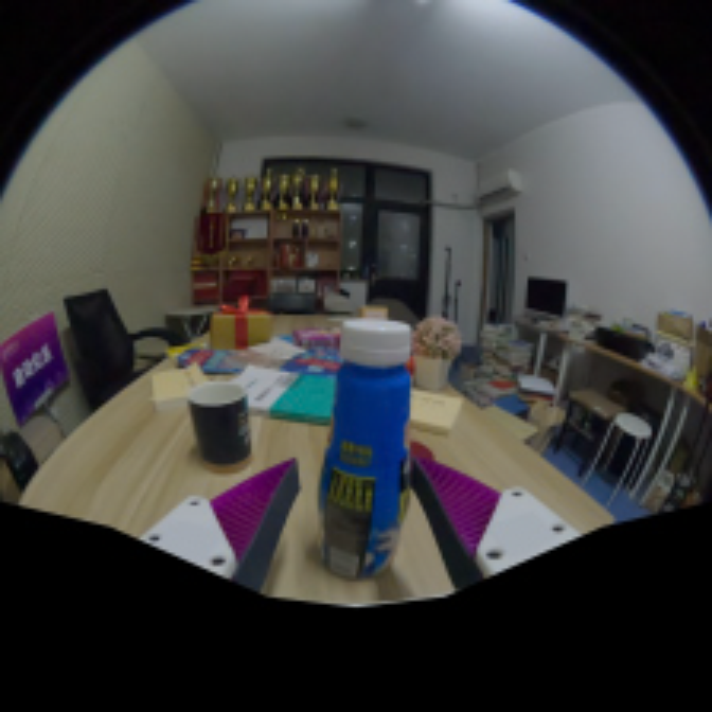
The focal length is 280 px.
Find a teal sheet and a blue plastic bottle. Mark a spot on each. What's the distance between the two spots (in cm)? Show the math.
Teal sheet: at (303, 398), depth ≈ 51.8 cm
Blue plastic bottle: at (367, 462), depth ≈ 15.1 cm
Difference across the image ≈ 11.1 cm
Depth difference = 51.8 - 15.1 = 36.7 cm
Distance = sqrt(difference across the image^2 + depth difference^2) = sqrt(11.1^2 + 36.7^2) = 38.3 cm
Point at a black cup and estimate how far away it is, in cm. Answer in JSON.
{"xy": [220, 417], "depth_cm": 29.4}
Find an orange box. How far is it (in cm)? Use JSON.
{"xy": [239, 325], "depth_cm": 83.4}
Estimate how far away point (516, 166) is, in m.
2.349
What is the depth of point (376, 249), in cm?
348.0
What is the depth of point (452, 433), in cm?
44.9
